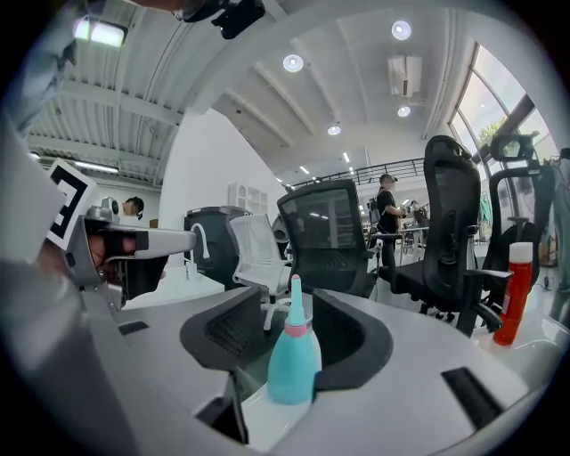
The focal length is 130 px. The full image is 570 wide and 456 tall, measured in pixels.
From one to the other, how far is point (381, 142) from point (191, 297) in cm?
653.4

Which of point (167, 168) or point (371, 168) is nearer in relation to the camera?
point (167, 168)

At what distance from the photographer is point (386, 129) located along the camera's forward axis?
386.0 cm

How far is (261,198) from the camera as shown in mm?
3125

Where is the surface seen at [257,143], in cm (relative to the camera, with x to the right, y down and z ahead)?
(-138.1, -405.8, 606.8)

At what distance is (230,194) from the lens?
8.466 ft

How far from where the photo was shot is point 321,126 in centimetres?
517.1

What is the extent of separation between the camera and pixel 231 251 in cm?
110.0

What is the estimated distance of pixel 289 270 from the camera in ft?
2.96

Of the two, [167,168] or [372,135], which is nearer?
[167,168]

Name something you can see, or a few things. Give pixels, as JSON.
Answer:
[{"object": "spray bottle", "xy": [294, 357]}]

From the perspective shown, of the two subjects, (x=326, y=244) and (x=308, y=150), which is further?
(x=308, y=150)

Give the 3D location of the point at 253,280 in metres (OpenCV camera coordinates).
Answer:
(-0.229, 0.394, 0.908)

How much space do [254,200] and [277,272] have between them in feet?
7.62

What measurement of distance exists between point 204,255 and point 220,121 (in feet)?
10.68

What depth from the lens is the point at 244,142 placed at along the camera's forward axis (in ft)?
10.04

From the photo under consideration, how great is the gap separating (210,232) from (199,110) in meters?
1.55

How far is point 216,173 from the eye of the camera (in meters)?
2.30
